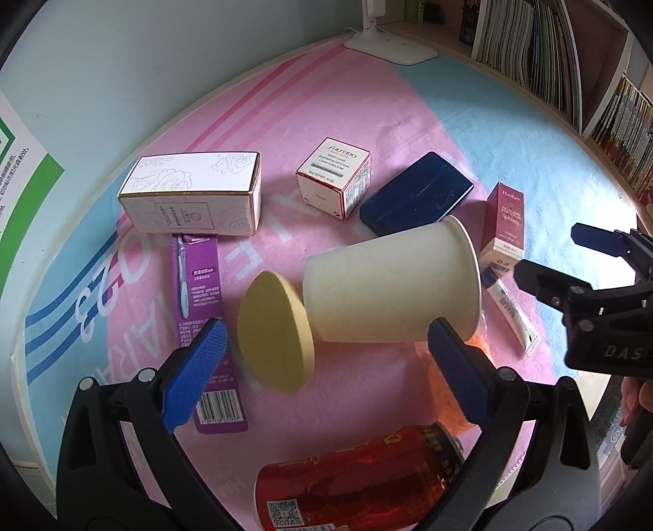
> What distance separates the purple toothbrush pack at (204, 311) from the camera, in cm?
16.9
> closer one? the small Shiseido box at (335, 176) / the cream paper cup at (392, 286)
cream paper cup
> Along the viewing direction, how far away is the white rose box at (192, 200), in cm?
15.4
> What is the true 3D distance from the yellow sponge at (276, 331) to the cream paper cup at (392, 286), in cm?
6.7
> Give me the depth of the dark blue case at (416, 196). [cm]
17.9
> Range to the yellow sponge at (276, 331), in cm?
13.3
